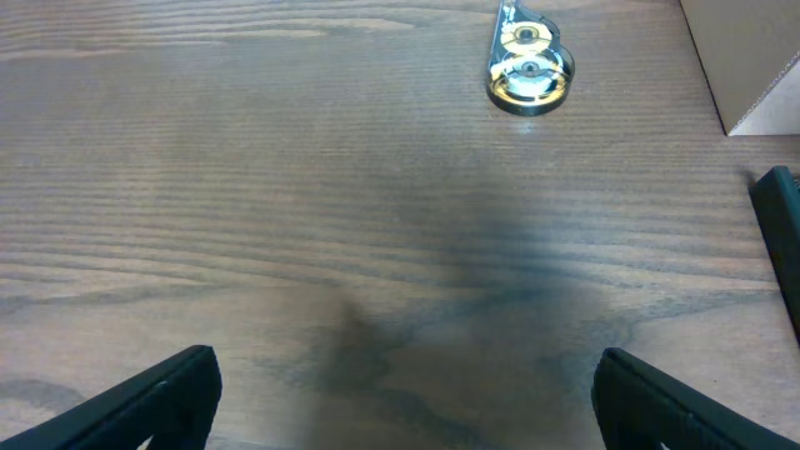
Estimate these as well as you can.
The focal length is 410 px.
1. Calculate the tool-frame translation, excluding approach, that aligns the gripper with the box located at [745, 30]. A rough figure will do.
right 16 cm / up 7 cm
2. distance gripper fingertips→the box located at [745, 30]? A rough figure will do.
22 cm
